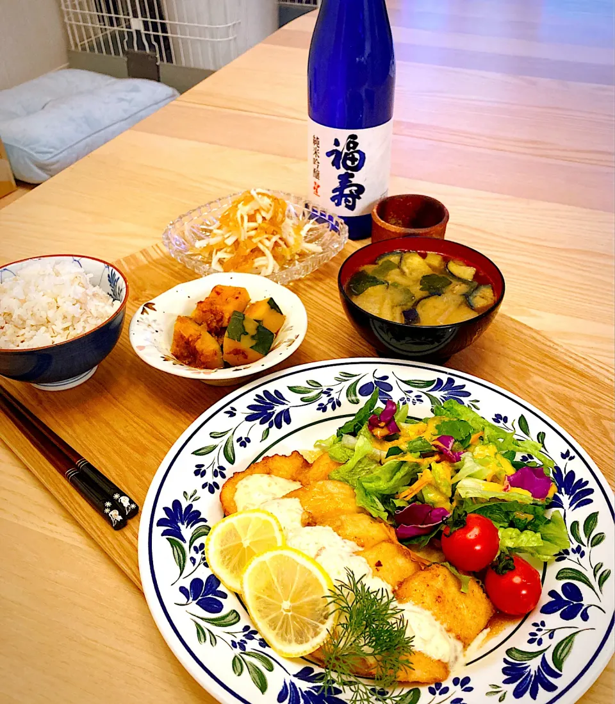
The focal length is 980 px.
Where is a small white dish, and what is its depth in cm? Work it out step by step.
Pixel: (185, 302)
Endpoints: (129, 335), (306, 318)
Apparent size = √((306 - 129)² + (335 - 318)²) = 178 px
Physical size ≈ 12.4 cm
Distance from the camera = focal length × physical size / apparent size = 980 × 12.4 / 178 = 68.3 cm
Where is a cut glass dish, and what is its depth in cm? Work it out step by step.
Pixel: (287, 272)
Endpoints: (163, 235), (347, 236)
Apparent size = √((347 - 163)² + (236 - 235)²) = 184 px
Physical size ≈ 14.9 cm
Distance from the camera = focal length × physical size / apparent size = 980 × 14.9 / 184 = 79.4 cm
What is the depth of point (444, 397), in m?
0.648
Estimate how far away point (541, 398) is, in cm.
66.6
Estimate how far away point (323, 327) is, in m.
0.728
